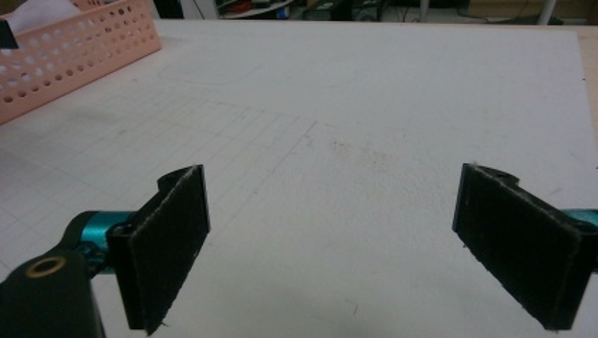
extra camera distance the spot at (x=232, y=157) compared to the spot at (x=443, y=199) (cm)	6.3
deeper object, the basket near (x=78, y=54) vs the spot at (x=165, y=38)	spot at (x=165, y=38)
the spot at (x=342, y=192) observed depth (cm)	20.5
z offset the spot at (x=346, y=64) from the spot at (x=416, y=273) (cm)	20.3
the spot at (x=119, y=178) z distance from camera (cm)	25.4
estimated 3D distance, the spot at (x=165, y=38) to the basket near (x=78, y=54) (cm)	17.3
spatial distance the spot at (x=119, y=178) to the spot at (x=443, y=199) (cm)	24.8
